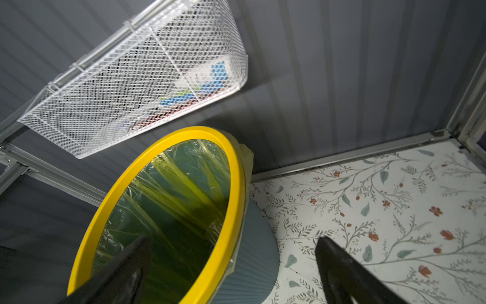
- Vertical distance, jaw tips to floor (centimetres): 35.7
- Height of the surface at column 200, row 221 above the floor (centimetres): 9.4
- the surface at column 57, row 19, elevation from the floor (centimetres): 52.0
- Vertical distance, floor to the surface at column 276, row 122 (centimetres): 16.0
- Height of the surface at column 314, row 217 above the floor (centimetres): 0.0
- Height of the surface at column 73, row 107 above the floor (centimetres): 42.4
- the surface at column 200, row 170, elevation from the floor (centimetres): 21.8
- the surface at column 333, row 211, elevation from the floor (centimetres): 0.0
